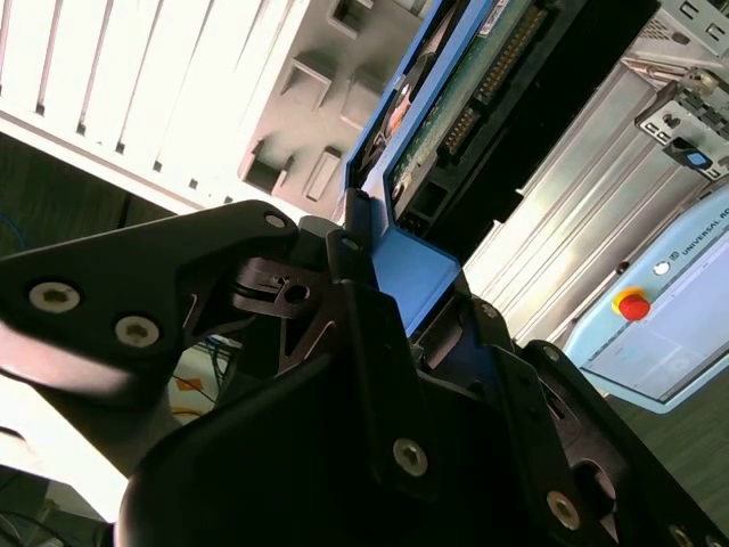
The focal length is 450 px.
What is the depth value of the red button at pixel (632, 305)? 489 mm.
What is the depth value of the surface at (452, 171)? 128 mm.
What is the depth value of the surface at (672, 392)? 604 mm.
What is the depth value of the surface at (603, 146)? 461 mm.
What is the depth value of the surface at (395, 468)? 64 mm.
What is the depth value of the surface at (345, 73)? 419 mm.
